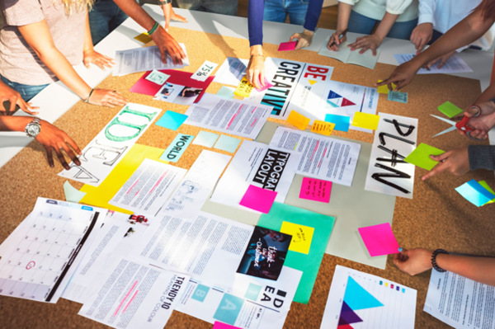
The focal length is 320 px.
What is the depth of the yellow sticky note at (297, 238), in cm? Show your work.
Edges: (279, 230), (311, 238)
Physical size ≈ 8.1 cm
Size in the image = √((311 − 279)² + (238 − 230)²) = 33 px
Distance = focal length × physical size / size in the image = 320 × 8.1 / 33 = 78.5 cm
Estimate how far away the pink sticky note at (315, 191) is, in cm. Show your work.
Edges: (301, 187), (330, 192)
Physical size ≈ 8.4 cm
Size in the image = √((330 − 301)² + (192 − 187)²) = 29 px
Distance = focal length × physical size / size in the image = 320 × 8.4 / 29 = 92.7 cm
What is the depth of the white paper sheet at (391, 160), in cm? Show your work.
Edges: (401, 116), (388, 194)
Physical size ≈ 24.0 cm
Size in the image = √((401 − 388)² + (194 − 116)²) = 79 px
Distance = focal length × physical size / size in the image = 320 × 24.0 / 79 = 97.2 cm
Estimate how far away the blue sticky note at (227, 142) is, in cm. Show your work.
Edges: (216, 141), (237, 147)
Physical size ≈ 7.0 cm
Size in the image = √((237 − 216)² + (147 − 141)²) = 22 px
Distance = focal length × physical size / size in the image = 320 × 7.0 / 22 = 101.8 cm
